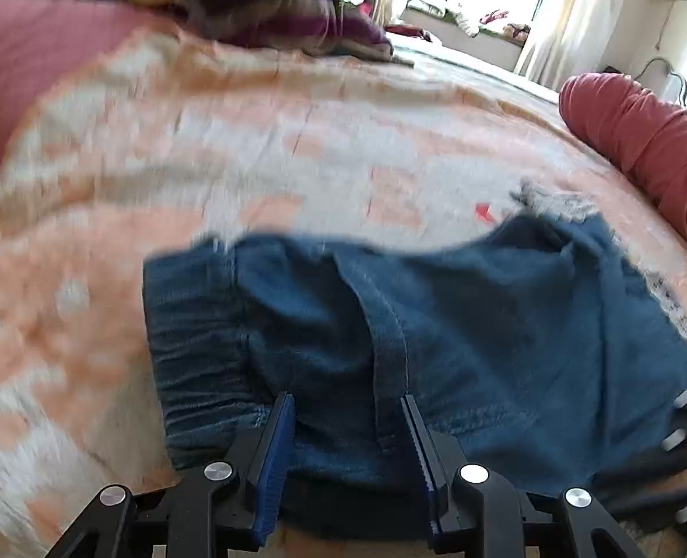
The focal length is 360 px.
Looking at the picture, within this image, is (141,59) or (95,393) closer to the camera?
(95,393)

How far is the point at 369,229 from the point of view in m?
0.27

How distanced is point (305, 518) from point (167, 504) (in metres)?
0.06

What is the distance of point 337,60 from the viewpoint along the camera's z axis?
23.91 inches

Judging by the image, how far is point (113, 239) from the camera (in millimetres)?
199

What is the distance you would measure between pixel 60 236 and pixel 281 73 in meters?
0.40

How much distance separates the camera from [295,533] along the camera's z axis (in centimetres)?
10.8

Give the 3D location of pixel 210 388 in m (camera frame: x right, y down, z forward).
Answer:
(-0.046, 0.037, 0.113)

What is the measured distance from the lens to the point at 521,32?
215.4 cm

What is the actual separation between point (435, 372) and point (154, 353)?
0.11m

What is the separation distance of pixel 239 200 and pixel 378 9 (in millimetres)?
2584

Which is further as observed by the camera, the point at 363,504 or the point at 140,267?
the point at 140,267

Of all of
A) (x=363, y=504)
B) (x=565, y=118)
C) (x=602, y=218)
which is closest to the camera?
(x=363, y=504)

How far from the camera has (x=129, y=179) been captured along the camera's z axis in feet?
0.84

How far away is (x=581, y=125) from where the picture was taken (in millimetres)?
753

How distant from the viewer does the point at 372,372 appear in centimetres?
12.0

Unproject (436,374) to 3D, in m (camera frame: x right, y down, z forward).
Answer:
(0.036, 0.036, 0.131)

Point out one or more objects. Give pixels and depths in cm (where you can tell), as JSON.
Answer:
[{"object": "purple striped pillow", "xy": [279, 3]}, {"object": "peach-and-white blanket", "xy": [174, 167], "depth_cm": 27.7}]
